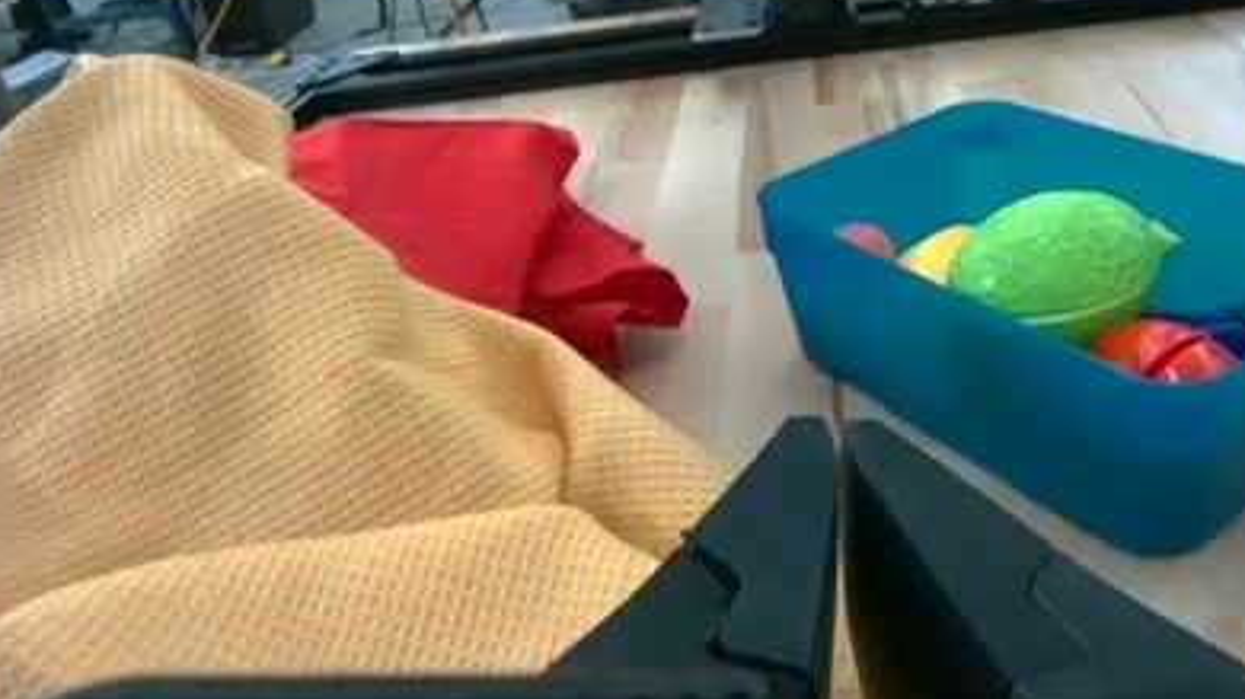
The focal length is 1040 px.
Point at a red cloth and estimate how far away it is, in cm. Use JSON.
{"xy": [451, 186], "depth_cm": 36.8}
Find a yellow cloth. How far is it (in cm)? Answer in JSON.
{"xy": [132, 445], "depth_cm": 24.4}
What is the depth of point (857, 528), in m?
0.09
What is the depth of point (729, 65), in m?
0.74
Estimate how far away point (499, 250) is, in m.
0.36
